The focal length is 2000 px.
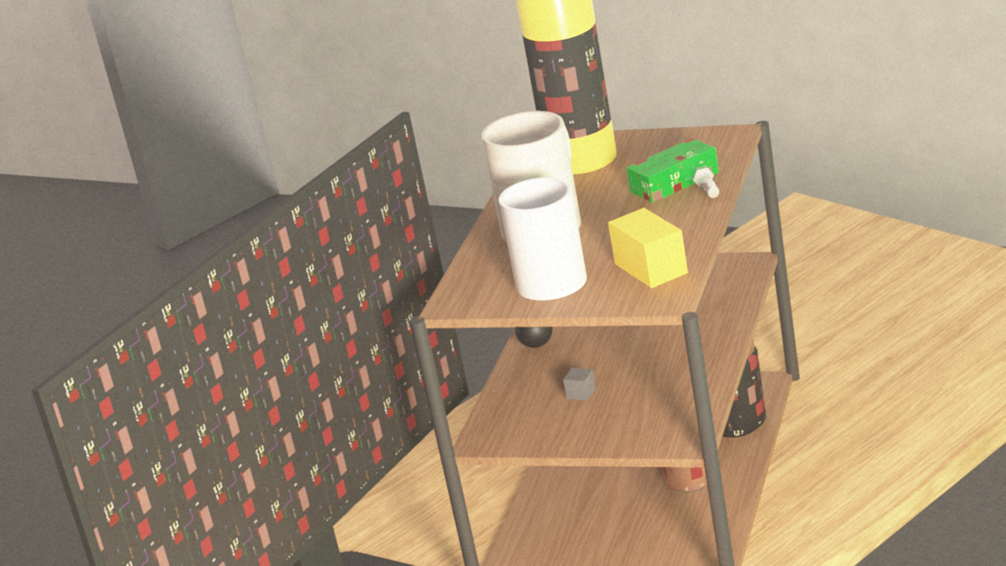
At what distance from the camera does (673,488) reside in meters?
2.088

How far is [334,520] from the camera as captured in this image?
1948mm

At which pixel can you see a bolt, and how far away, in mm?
[705,180], 1988 mm

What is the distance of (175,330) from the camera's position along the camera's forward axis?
67.81 inches

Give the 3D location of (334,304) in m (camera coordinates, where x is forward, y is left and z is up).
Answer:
(1.906, 0.160, -0.020)

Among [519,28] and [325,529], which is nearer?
[325,529]

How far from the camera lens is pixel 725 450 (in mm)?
2143

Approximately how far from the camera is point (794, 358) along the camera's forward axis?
224.6 centimetres

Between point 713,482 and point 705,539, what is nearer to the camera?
point 713,482

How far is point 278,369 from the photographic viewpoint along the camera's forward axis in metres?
1.847

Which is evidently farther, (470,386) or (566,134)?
(470,386)

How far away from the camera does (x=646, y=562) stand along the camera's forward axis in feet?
6.541

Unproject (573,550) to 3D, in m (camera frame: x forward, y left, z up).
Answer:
(2.032, -0.072, -0.271)

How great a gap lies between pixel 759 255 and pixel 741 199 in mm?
2128

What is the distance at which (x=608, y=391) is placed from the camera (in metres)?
1.995

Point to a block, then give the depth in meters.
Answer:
(579,383), 1.979 meters

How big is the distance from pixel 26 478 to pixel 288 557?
216.6 cm

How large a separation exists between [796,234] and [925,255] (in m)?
0.181

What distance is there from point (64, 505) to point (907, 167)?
1.803 metres
